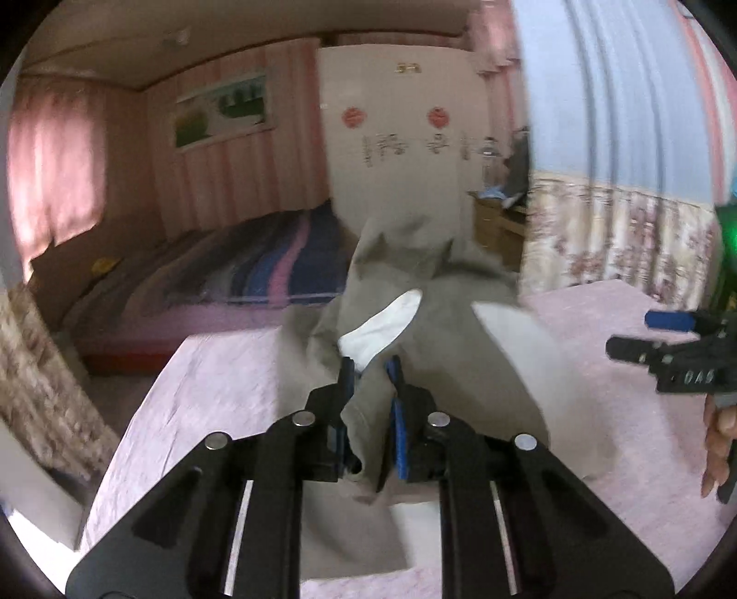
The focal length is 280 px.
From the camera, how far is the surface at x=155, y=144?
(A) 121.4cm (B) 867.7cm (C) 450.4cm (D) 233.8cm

(D) 233.8cm

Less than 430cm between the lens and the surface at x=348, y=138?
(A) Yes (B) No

(A) Yes

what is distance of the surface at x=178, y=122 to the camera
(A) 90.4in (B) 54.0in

(A) 90.4in

